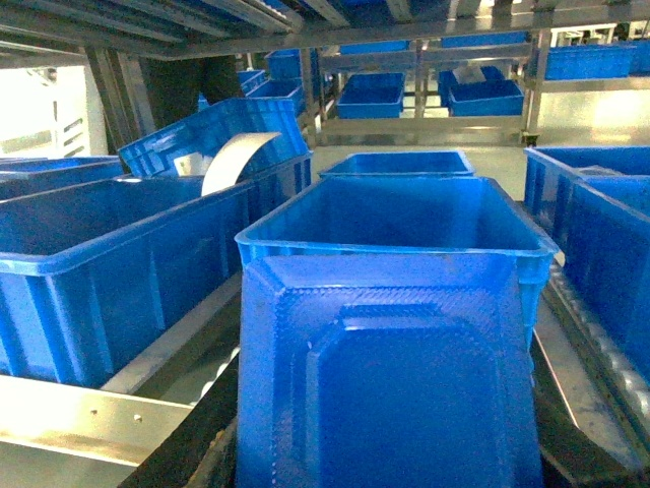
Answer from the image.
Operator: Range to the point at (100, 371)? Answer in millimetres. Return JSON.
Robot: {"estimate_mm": 474}
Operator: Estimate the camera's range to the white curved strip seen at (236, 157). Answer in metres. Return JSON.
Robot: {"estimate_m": 0.802}
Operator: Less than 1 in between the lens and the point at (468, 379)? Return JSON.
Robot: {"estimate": false}
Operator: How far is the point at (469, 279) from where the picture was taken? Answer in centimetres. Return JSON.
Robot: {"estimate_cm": 6.4}
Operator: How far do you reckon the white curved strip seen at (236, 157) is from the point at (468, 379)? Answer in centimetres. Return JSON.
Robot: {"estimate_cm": 79.9}
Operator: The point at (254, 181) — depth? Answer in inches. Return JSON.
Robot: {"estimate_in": 33.6}
